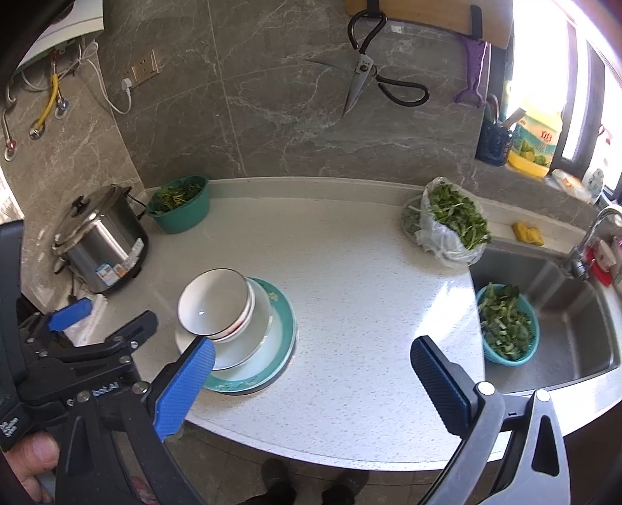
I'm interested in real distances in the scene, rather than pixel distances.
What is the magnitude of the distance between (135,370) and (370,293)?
0.389 m

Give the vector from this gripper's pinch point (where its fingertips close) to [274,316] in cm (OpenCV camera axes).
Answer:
(-5.7, 3.4, 22.2)

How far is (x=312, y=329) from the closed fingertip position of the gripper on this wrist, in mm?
263

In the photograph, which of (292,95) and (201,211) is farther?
(201,211)

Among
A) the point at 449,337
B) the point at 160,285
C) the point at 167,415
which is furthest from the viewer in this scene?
the point at 160,285

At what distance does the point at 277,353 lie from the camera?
326 mm

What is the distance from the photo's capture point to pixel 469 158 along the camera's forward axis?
429mm

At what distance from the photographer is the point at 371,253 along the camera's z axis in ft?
1.592

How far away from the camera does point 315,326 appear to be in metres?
0.389

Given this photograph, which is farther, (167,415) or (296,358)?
(296,358)

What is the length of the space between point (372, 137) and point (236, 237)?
1.302 feet

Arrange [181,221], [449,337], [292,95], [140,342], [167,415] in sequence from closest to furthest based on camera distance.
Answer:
[167,415] → [140,342] → [449,337] → [292,95] → [181,221]

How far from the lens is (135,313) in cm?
42.1

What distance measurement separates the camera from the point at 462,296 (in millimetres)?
399

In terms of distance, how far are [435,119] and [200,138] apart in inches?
23.32

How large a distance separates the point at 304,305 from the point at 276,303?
0.063m

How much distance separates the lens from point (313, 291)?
0.433 m

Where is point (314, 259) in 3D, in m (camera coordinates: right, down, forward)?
(0.006, -0.022, 0.483)

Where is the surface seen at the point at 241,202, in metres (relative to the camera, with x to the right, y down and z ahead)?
(-0.201, -0.198, 0.644)

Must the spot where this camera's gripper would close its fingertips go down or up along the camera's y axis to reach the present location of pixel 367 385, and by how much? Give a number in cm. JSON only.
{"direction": "down", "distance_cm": 13.6}

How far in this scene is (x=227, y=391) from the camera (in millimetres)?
283

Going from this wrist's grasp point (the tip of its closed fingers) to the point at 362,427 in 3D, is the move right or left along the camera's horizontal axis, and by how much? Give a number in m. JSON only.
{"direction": "right", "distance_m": 0.071}

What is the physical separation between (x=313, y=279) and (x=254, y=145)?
37.6 cm

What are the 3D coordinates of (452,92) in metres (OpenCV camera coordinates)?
(0.294, -0.372, 0.322)

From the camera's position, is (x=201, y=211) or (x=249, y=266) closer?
(x=249, y=266)

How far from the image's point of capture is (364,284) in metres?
0.436

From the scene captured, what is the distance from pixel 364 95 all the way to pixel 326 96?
81 mm
